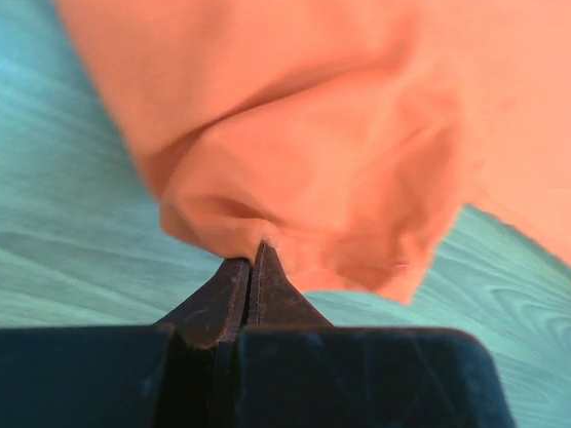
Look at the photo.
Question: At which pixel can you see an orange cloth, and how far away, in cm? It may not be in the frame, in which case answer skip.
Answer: (351, 142), 17.1 cm

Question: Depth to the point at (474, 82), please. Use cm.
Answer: 18.3 cm

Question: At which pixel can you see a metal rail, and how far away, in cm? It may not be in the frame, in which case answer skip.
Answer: skip

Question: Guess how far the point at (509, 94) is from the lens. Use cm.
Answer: 19.5 cm

